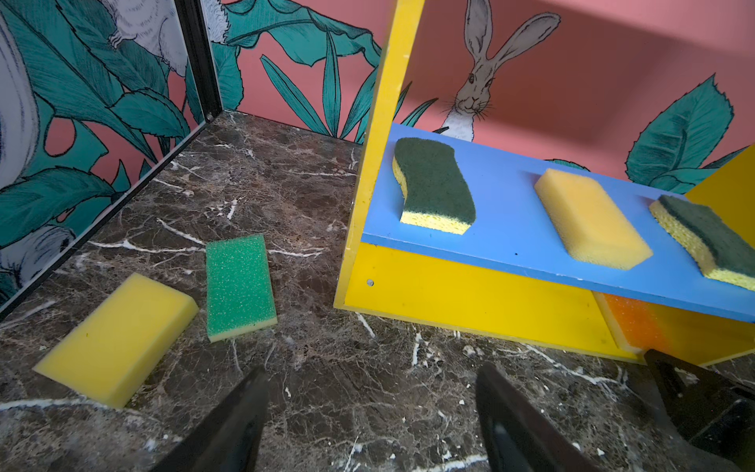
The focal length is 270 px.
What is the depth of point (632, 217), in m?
0.34
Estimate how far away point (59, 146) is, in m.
0.33
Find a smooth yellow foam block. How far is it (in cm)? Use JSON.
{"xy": [103, 361], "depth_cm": 23.3}
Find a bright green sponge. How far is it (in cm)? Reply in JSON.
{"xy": [240, 290], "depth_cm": 30.7}
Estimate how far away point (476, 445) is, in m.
0.28
